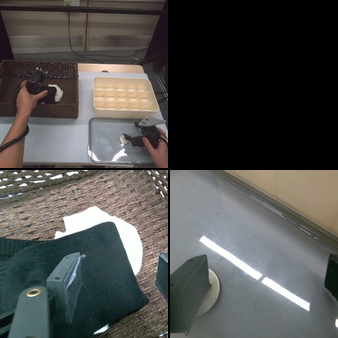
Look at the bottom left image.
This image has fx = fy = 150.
[request] How far back from the lens is the sock at (100,269)? Reply in plain English.
[reply] About 166 mm from the camera.
[request] Please tell me the depth of point (84,322) as seen from the camera. Reply in plain English.
[reply] Estimated at 155 mm.
[request] I'm trying to figure out if point (86,196) or point (118,322) is closer to the camera. Which? Reply in plain English.
[reply] point (118,322)
[request] In the actual world, point (118,322) is how far from point (86,196)? Reply in plain English.
[reply] I get 171 mm.
[request] Which is the far one, point (27,208) or point (121,313)? Reply in plain English.
[reply] Point (27,208), by depth.
[request] Estimate depth: point (101,278). Reply in plain English.
[reply] Its depth is about 164 mm.
[request] Where along the depth axis is point (148,254), counting from the camera? Reply in plain English.
[reply] It's 187 mm away.
